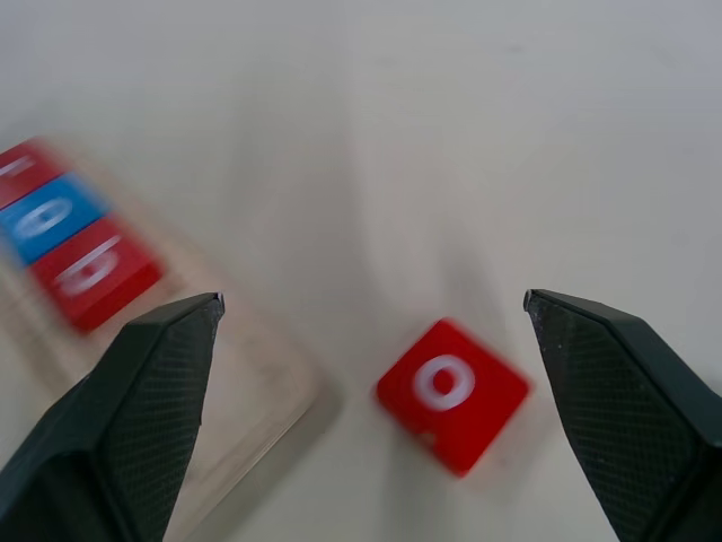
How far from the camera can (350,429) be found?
127 millimetres

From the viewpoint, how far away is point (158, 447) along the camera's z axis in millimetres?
69

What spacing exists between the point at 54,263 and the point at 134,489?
0.12m

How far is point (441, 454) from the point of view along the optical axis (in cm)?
11.3

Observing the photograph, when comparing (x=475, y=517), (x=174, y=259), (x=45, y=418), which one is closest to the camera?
(x=45, y=418)

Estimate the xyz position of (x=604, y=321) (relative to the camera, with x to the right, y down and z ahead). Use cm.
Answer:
(4.2, 0.8, 7.5)

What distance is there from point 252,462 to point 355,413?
0.03 meters

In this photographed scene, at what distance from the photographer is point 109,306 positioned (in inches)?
5.55

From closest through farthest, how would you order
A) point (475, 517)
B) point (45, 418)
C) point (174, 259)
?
point (45, 418) → point (475, 517) → point (174, 259)

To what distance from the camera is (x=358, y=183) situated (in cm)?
18.4

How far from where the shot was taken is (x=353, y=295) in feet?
0.50

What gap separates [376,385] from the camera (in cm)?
13.3

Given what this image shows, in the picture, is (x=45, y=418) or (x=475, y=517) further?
(x=475, y=517)

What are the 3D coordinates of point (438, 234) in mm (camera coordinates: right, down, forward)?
(31, -14, 165)

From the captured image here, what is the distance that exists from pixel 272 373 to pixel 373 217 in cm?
7.1

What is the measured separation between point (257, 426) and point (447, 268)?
3.16 inches

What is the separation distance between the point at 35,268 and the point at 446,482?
0.478 feet

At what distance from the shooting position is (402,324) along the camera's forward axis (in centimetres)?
14.4

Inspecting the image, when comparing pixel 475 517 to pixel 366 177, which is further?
pixel 366 177

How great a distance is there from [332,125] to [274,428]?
0.450 feet

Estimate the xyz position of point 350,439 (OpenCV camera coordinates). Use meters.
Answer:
(-0.001, 0.047, 0.126)

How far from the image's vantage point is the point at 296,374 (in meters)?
0.14

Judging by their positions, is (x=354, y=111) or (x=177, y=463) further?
(x=354, y=111)
